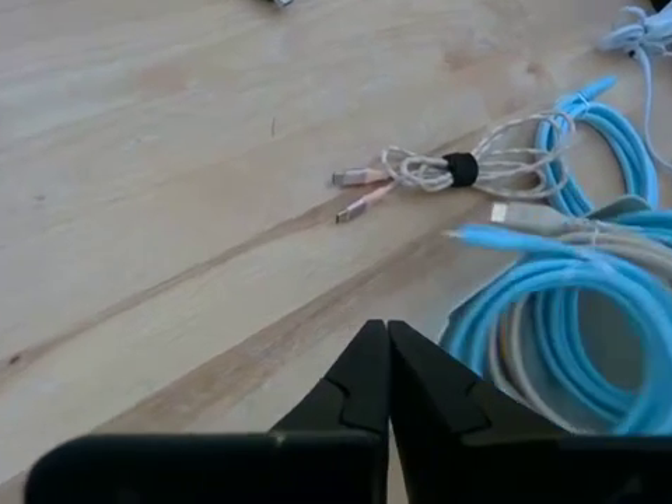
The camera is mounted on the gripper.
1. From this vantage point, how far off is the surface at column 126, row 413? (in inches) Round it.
Roughly 8 in
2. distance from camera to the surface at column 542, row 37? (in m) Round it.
Roughly 0.39 m
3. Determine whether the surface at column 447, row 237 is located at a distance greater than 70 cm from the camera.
No
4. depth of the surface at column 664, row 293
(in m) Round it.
Roughly 0.23 m
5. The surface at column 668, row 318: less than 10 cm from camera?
No
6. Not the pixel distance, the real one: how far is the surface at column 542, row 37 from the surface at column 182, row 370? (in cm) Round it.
Roughly 39 cm
